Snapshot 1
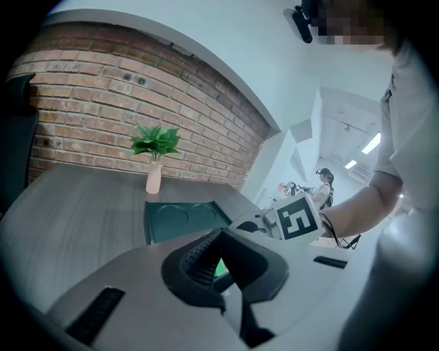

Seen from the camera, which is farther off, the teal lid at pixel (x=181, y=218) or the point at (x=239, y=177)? the point at (x=239, y=177)
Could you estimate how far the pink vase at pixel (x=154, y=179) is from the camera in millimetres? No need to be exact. 375 mm
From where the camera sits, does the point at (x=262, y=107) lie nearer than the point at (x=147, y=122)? no
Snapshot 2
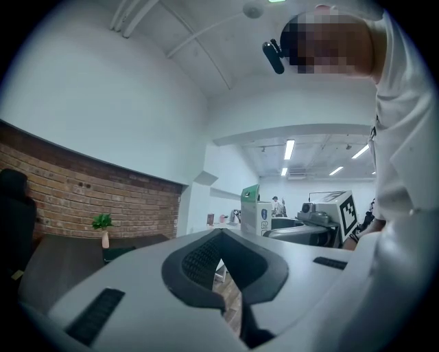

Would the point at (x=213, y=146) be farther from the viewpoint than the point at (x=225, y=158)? no
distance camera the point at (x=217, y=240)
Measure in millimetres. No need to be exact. 95 mm
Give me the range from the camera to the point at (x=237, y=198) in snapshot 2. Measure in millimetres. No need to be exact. 3036 mm
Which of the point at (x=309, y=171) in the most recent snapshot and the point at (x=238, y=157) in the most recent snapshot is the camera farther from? the point at (x=309, y=171) in the most recent snapshot
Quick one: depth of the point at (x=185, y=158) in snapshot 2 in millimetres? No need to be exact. 1300 mm
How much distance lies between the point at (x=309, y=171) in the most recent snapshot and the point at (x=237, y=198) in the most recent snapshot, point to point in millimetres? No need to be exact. 3813 mm
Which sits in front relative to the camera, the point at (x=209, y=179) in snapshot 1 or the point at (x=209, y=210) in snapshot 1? the point at (x=209, y=210) in snapshot 1
